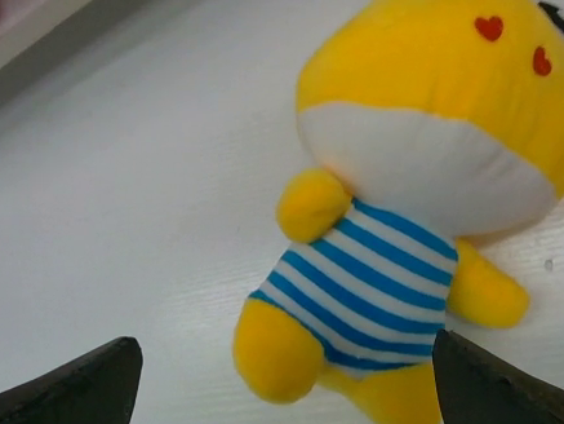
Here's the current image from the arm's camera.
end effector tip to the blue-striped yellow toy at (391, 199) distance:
8 centimetres
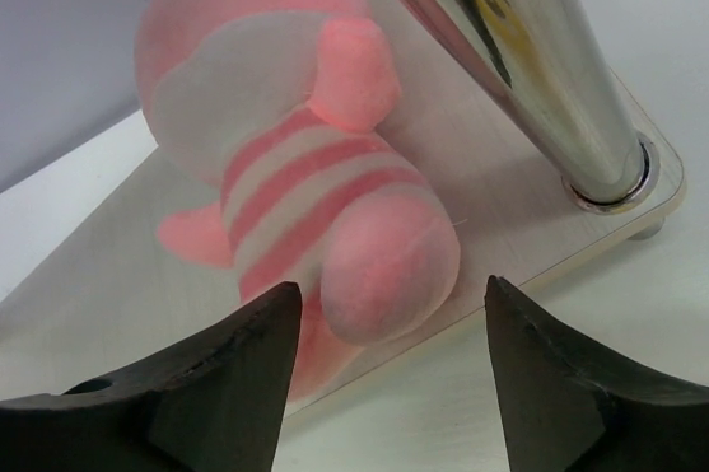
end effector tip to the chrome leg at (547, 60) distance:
8 centimetres
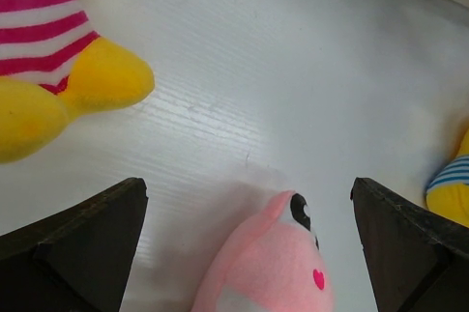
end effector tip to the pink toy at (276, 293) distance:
10 centimetres
